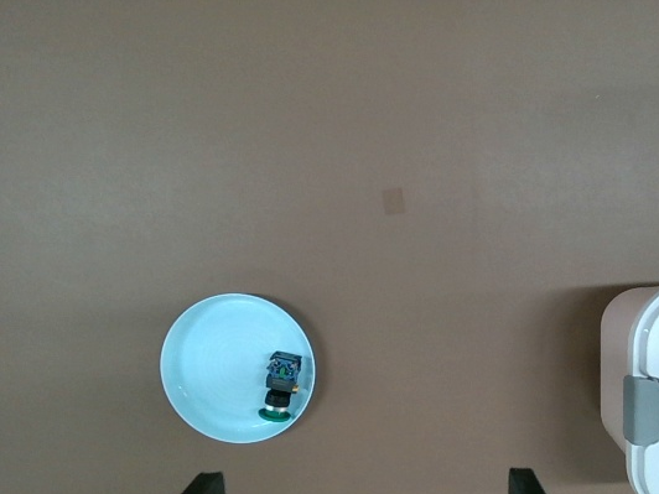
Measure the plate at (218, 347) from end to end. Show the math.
True span ≈ 18.4 cm
Edge pixels: (160, 368), (315, 368)
Apparent span = 315 - 160 = 155 px
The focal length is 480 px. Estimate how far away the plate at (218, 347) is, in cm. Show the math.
Distance = focal length × true span / apparent span = 480 × 18.4 / 155 = 57.0 cm
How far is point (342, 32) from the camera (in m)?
0.538
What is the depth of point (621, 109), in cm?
55.1
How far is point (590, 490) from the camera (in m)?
0.610
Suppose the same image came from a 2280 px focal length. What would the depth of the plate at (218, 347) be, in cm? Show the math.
Distance = focal length × true span / apparent span = 2280 × 18.4 / 155 = 270.7 cm
